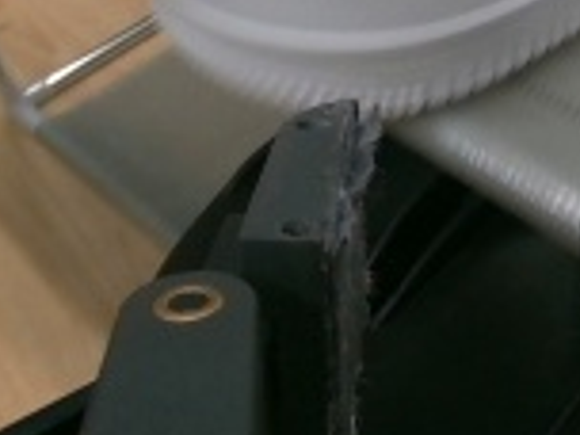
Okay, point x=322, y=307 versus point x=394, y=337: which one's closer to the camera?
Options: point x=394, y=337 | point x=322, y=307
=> point x=322, y=307
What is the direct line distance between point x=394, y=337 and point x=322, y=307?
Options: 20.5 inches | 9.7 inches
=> 9.7 inches
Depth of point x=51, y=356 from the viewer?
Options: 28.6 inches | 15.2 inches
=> 15.2 inches
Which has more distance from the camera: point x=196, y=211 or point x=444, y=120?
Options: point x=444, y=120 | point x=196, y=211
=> point x=196, y=211
